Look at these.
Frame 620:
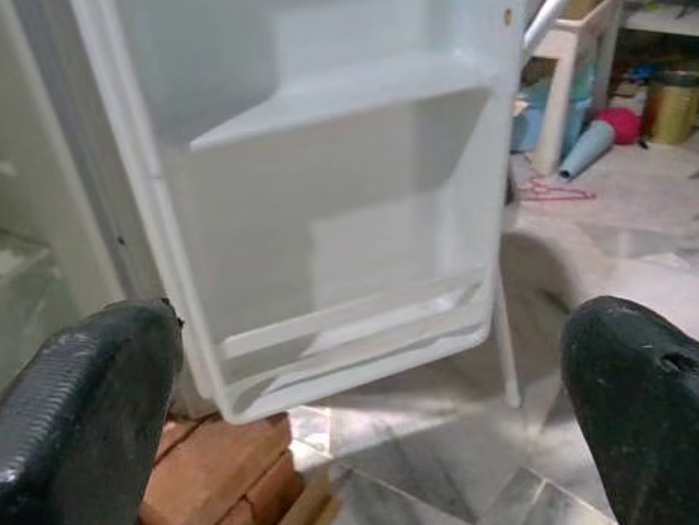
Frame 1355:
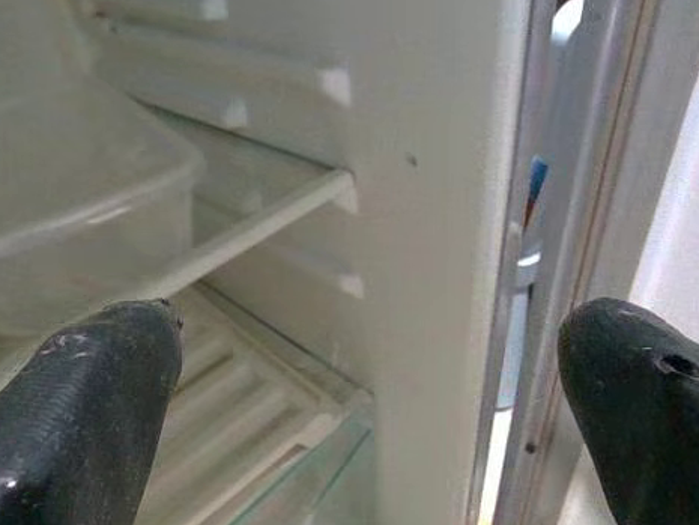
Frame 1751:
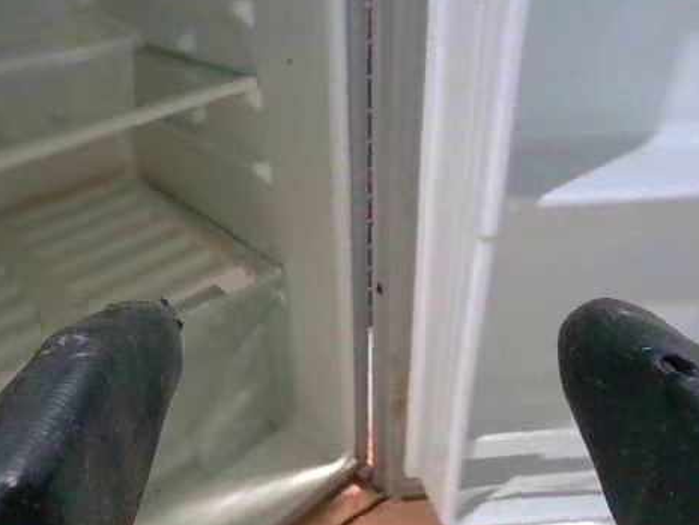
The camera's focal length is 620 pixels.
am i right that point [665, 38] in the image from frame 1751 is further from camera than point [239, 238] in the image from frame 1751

no

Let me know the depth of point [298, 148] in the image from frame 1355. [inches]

14.4 inches

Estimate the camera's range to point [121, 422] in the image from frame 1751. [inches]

2.9 inches

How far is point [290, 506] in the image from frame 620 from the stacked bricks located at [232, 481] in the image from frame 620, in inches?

6.5 inches

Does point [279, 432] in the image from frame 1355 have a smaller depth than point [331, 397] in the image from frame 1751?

yes

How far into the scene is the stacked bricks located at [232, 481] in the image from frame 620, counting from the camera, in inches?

31.7 inches

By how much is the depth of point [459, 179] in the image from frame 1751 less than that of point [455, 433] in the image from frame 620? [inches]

27.8 inches

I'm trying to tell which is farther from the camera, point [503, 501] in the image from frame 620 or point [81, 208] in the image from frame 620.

point [503, 501] in the image from frame 620

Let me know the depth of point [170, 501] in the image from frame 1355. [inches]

15.3 inches

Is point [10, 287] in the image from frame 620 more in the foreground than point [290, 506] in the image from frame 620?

yes

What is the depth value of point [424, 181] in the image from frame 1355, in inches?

12.5 inches

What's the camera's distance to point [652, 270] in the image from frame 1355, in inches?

10.6 inches

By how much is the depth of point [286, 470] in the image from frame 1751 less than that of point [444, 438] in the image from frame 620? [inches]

15.1 inches

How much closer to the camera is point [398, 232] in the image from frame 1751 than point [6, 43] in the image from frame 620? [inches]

3.6 inches

